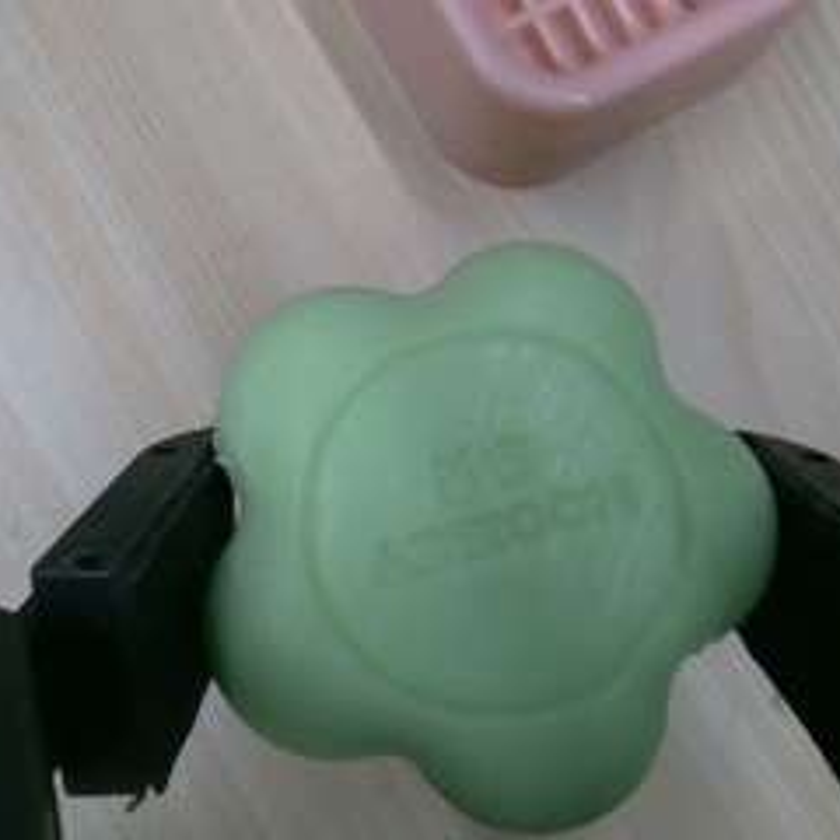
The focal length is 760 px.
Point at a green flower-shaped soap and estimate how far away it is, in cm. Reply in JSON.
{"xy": [502, 547], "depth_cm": 7.0}
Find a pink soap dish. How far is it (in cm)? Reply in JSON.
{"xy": [533, 78], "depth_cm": 13.4}
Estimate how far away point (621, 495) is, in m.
0.070
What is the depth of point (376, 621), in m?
0.071
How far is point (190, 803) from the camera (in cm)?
15.3
